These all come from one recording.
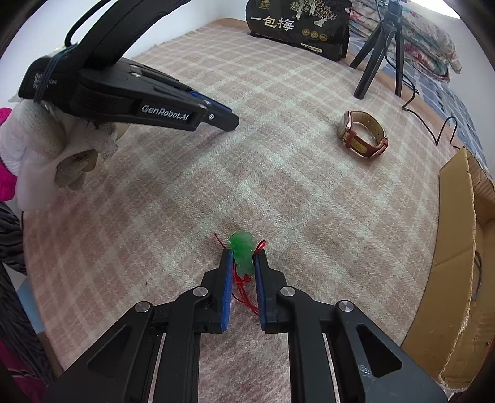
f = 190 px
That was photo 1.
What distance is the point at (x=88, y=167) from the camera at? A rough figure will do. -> 11 cm
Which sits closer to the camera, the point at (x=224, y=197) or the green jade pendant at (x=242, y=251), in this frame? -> the green jade pendant at (x=242, y=251)
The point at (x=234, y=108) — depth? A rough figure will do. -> 19 cm
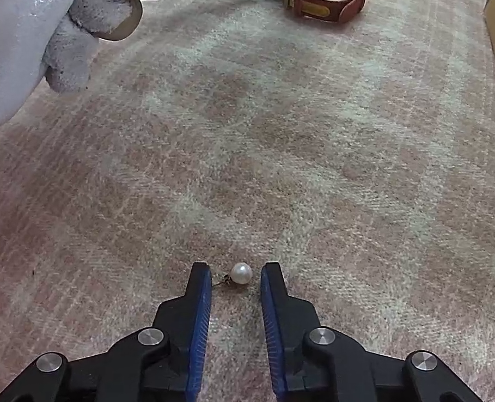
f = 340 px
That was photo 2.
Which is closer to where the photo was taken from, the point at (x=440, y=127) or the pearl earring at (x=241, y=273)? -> the pearl earring at (x=241, y=273)
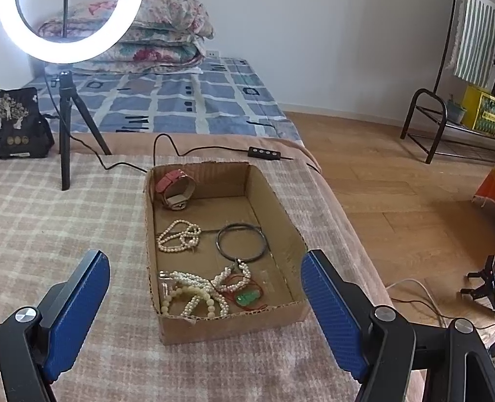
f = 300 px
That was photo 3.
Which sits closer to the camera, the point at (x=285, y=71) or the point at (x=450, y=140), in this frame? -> the point at (x=285, y=71)
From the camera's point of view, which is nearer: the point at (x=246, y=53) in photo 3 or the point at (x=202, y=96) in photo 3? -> the point at (x=202, y=96) in photo 3
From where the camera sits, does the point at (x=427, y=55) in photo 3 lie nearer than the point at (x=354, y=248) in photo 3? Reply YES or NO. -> NO
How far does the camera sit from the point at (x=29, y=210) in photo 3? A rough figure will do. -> 39 cm
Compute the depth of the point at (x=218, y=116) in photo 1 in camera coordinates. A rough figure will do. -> 15 cm
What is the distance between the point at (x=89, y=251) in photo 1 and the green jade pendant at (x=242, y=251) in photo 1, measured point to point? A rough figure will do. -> 15 cm
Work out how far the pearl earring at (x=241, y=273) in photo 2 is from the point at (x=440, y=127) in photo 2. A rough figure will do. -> 12 cm
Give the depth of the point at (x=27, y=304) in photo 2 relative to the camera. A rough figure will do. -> 13 cm
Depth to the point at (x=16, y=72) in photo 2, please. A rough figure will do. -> 10 cm
